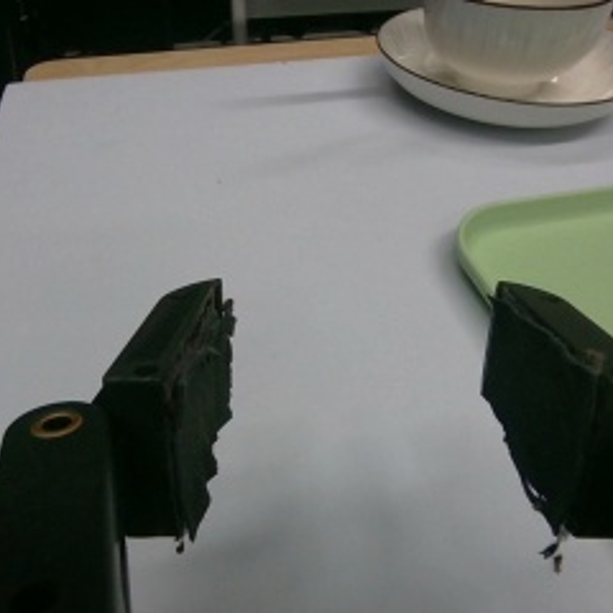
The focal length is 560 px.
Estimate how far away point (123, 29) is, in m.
1.70
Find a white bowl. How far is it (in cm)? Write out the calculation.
Position in the image: (507, 44)
Edge pixels: (432, 47), (591, 47)
Size in pixels = 591 − 432 = 159 px
Actual size ≈ 9.4 cm
Depth = focal length × actual size / size in pixels = 560 × 9.4 / 159 = 33.1 cm
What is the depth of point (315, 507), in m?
0.17
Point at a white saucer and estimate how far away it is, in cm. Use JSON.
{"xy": [545, 108], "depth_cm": 31.1}
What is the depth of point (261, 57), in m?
0.48
